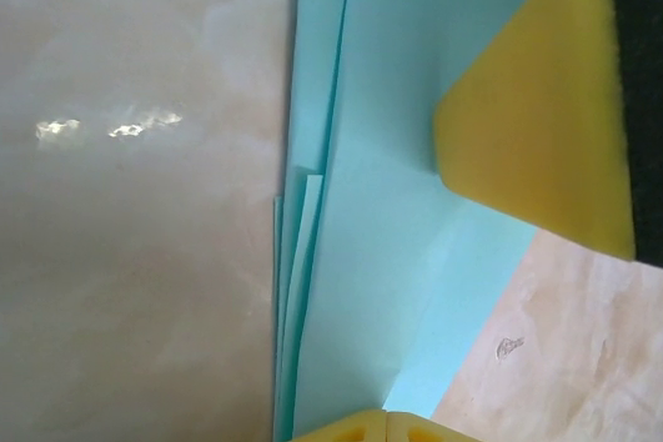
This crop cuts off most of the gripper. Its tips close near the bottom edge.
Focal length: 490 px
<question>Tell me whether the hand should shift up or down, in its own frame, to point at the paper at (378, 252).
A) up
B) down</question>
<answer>A</answer>
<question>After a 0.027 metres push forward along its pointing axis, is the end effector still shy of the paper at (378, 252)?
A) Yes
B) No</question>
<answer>B</answer>
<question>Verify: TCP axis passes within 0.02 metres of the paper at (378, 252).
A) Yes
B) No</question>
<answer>B</answer>
